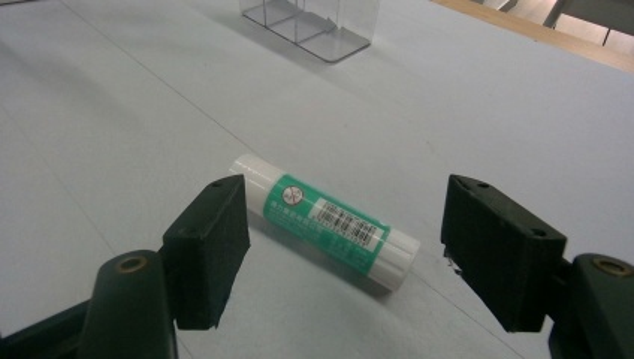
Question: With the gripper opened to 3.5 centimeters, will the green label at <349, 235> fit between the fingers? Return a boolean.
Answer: true

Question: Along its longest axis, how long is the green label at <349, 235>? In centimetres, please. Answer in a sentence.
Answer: The longest side of the green label at <349, 235> is approximately 5.6 centimeters.

